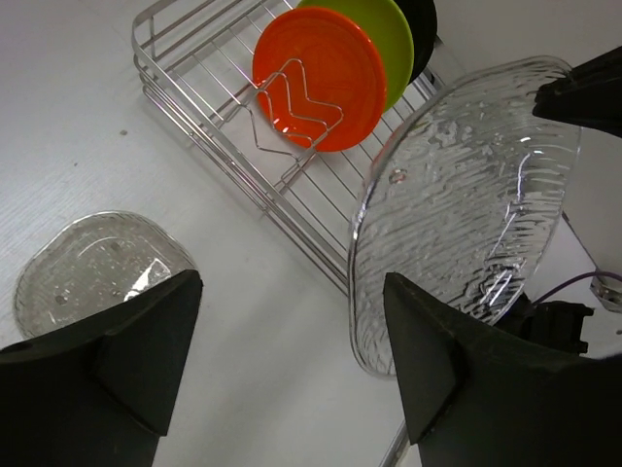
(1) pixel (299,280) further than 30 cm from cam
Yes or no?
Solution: Yes.
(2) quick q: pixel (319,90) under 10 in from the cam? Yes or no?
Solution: No.
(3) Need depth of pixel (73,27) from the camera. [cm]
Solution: 37.2 cm.
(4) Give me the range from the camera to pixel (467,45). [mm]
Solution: 600 mm.
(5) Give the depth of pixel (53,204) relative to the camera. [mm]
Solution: 346 mm.
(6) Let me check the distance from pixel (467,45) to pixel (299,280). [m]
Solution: 0.468 m.
